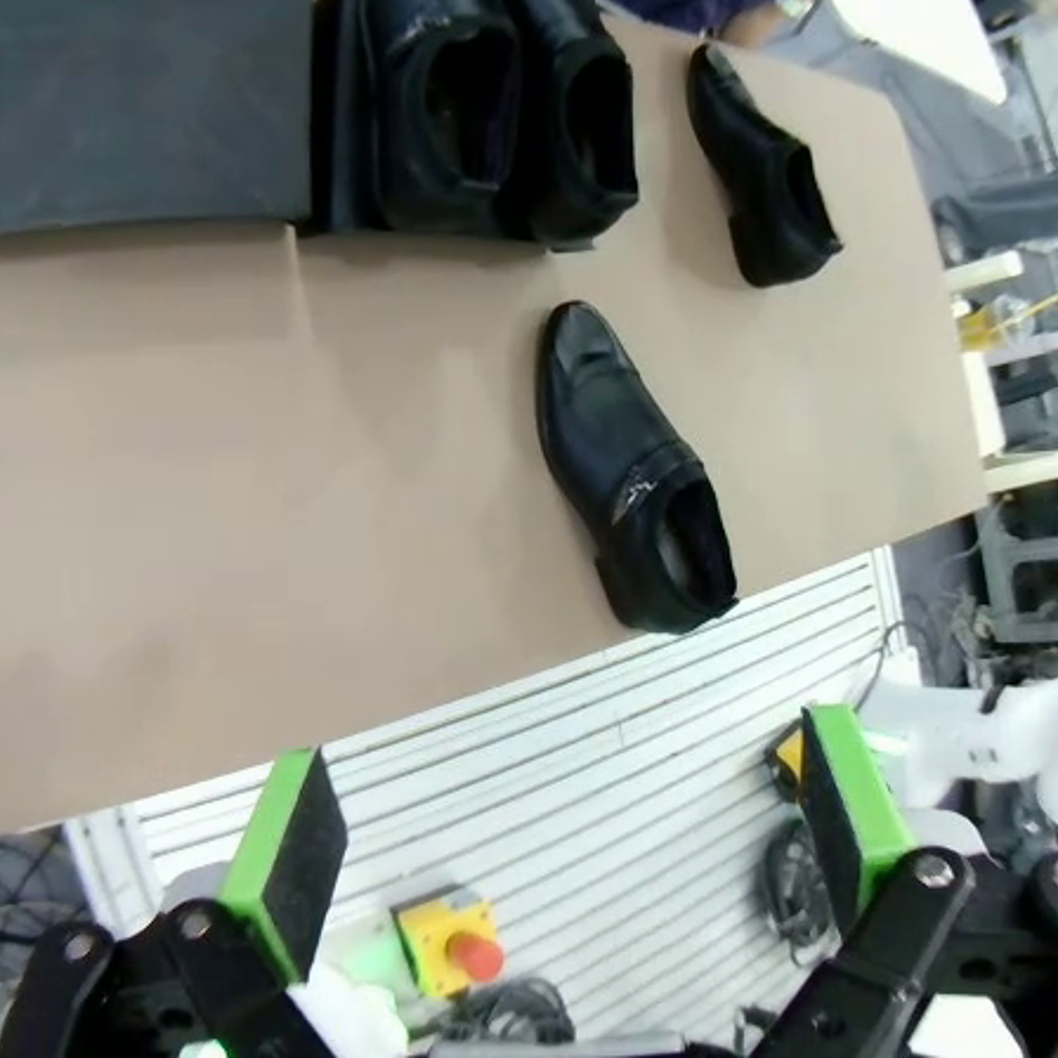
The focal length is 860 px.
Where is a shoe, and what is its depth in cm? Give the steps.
Pixel: (634, 480)
Edges: (555, 311), (697, 625)
Apparent size = sqrt((697 - 555)^2 + (625 - 311)^2) = 345 px
Actual size: about 26.9 cm
Distance = focal length * actual size / apparent size = 860 * 26.9 / 345 = 67.1 cm
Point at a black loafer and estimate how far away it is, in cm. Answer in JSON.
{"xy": [577, 154], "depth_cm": 52.0}
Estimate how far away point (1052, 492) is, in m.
2.733
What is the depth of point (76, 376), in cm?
47.5
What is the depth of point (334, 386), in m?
0.577
